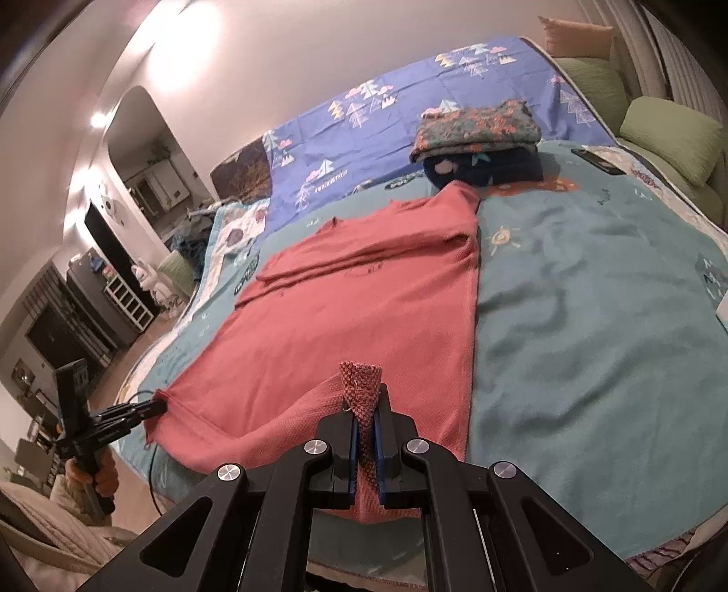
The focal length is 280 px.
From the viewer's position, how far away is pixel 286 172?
1244 millimetres

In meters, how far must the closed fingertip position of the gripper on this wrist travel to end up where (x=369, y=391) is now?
0.024

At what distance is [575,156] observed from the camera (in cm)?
43.2

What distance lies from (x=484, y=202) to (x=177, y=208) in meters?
4.028

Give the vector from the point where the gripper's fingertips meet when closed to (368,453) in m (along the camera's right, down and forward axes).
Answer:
(-0.001, 0.015, -0.030)

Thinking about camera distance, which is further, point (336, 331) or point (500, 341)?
point (336, 331)

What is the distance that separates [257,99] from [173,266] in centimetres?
107.5

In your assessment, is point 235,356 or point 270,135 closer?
point 235,356

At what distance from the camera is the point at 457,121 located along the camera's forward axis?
0.360 metres

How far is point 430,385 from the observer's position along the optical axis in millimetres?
184

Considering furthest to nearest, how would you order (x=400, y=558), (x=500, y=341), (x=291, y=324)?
(x=291, y=324), (x=500, y=341), (x=400, y=558)

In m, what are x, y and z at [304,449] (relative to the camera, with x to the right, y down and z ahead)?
(-0.019, 0.039, 0.077)

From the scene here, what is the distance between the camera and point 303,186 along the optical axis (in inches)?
44.67

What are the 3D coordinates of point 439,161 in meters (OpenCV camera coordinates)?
(0.120, -0.264, 0.402)

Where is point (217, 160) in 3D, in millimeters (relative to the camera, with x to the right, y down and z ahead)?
(-1017, -1085, 1473)

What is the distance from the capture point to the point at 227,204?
1299 mm

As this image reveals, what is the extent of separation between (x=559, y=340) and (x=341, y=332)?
0.186m

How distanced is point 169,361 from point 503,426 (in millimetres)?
908

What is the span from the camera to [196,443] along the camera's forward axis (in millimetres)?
221

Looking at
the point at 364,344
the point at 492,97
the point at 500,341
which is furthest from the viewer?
the point at 492,97

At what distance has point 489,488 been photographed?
61 mm

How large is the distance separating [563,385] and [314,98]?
5.396 ft

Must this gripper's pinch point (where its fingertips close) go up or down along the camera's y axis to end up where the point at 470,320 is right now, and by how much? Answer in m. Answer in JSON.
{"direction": "up", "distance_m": 0.036}

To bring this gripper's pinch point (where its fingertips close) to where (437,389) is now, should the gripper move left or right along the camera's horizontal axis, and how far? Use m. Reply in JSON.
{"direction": "right", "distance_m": 0.045}

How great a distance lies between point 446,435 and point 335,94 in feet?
5.256

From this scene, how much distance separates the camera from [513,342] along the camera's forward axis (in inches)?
7.09

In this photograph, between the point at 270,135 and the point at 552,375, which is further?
the point at 270,135
